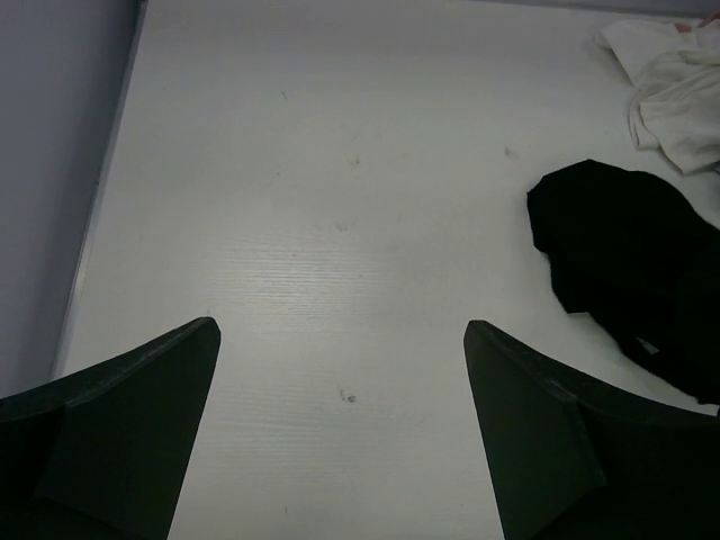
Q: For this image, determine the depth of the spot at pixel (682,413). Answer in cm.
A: 6.9 cm
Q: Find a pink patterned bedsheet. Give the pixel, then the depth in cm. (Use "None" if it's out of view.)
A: None
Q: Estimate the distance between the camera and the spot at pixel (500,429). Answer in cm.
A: 11.1 cm
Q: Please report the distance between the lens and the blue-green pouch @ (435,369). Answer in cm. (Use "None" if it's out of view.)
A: None
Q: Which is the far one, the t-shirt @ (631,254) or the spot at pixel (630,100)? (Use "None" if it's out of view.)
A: The spot at pixel (630,100)
